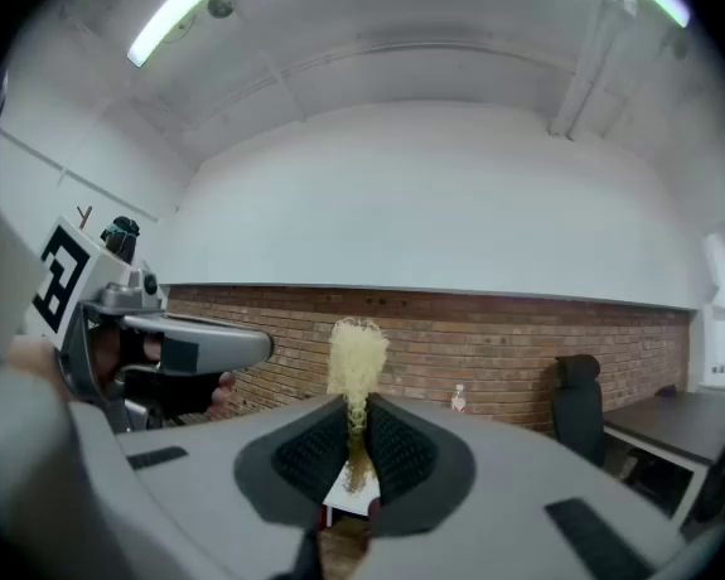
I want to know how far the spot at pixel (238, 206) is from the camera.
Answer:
About 1.366 metres from the camera.
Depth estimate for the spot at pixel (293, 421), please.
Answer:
Roughly 0.064 metres from the viewpoint.
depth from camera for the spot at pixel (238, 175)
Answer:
Close to 1.504 metres.
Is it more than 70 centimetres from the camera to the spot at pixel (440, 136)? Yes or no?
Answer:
Yes
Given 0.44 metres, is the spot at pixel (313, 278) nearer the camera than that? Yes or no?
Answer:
No
